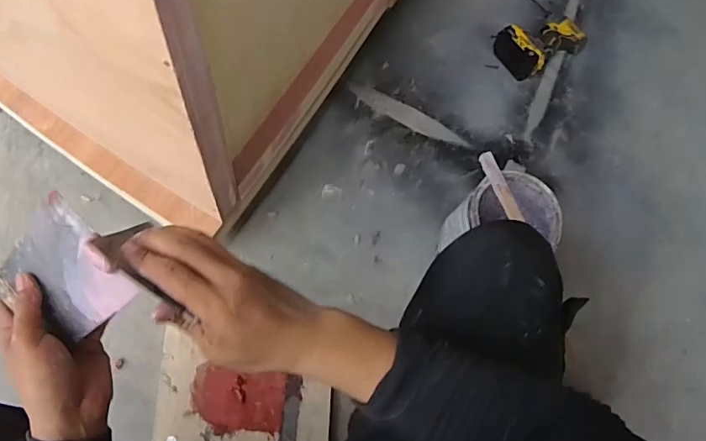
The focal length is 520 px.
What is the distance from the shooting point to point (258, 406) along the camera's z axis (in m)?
0.807

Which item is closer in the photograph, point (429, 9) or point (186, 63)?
point (186, 63)

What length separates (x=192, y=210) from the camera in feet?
2.739

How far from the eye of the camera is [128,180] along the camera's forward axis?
84.2 cm

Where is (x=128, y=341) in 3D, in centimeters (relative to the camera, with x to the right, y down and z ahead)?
(-37.4, 22.3, 82.5)

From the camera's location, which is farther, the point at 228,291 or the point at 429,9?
the point at 429,9

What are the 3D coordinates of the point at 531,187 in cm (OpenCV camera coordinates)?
(29.3, -4.3, 81.7)

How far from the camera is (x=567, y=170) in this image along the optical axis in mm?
1051

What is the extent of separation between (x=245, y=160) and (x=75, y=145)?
0.343m

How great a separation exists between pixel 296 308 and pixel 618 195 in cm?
89.6

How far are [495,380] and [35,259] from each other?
1.207 feet

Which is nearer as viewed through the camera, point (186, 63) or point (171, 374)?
point (186, 63)

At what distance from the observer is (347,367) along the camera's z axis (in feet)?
1.280

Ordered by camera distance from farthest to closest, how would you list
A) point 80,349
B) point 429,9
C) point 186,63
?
point 429,9 > point 186,63 > point 80,349

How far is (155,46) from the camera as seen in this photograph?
0.445 m

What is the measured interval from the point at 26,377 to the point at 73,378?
3.5cm

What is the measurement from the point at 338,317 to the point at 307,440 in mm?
477

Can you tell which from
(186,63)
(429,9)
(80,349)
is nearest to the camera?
(80,349)

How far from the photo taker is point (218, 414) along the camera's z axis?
31.38 inches

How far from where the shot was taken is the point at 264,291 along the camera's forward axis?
1.271 ft

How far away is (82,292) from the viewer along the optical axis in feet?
1.156

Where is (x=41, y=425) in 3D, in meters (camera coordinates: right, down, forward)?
(-0.213, 0.162, 0.309)

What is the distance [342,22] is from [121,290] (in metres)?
0.739
